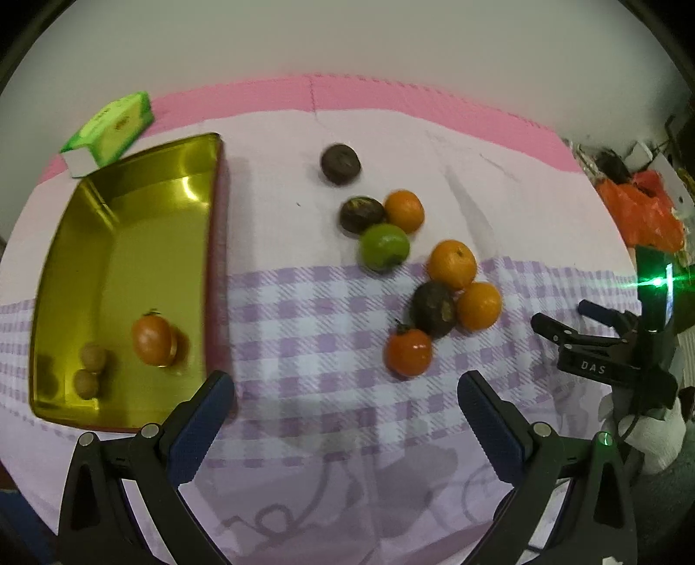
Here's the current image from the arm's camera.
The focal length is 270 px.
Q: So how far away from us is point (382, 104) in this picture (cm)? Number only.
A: 32.4
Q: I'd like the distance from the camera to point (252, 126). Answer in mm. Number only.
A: 265
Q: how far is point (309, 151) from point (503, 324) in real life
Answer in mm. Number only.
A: 253
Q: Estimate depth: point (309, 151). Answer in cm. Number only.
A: 25.3
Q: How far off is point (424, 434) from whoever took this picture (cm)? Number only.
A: 15.8
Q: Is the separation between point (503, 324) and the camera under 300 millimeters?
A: yep
